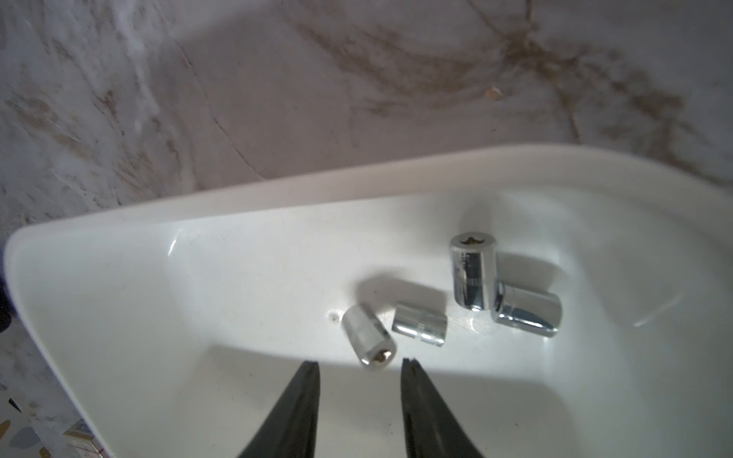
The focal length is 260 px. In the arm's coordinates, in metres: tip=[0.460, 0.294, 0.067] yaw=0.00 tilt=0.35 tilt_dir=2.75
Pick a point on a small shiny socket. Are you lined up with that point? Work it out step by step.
Small shiny socket: at (418, 323)
Where the gripper would land: (389, 304)
Gap right in the image ≈ 0.016 m
Gap up in the image ≈ -0.005 m
Image right, in the arm's axes = (cos(yaw), sin(yaw)) = (cos(0.00), sin(0.00)) = (1.000, 0.000)
Image up, in the arm's axes = (-sin(yaw), cos(yaw)) = (0.000, 1.000)
Move = gap right * image right + gap up * image up = 0.016 * (1.000, 0.000) + (-0.005) * (0.000, 1.000) = (0.016, -0.005) m
New position = tip + move = (0.460, 0.294) + (0.016, -0.005) = (0.476, 0.289) m
Length of the move = sqrt(0.016^2 + (-0.005)^2) = 0.017 m
Lined up (within 0.02 m)? 0.017 < 0.02, so yes
